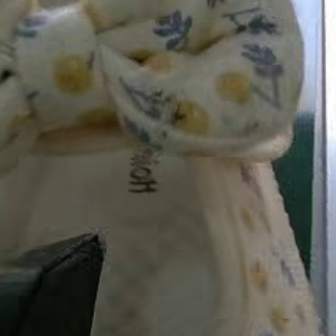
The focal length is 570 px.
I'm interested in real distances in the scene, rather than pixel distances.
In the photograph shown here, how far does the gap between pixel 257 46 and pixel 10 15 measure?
0.038 m

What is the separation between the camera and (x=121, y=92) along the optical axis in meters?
0.088

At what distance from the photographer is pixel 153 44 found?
0.090 meters

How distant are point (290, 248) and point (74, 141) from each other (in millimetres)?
50

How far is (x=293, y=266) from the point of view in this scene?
0.115 meters

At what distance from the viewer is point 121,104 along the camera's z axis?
88 millimetres

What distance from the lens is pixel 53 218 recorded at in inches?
4.72

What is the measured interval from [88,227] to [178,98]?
0.044 m

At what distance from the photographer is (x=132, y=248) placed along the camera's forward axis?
0.118 m

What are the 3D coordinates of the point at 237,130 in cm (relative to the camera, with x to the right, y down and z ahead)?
(1.1, -0.6, 8.8)

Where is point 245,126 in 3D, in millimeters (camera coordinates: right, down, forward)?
(12, -6, 88)

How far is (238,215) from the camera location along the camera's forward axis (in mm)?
112

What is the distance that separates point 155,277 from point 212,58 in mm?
46

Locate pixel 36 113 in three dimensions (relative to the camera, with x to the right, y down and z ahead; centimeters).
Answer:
(-2.0, -0.8, 9.5)

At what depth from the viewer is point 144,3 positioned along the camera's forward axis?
0.090 meters

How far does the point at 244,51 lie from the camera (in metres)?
0.090

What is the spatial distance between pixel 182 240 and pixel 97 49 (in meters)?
0.042
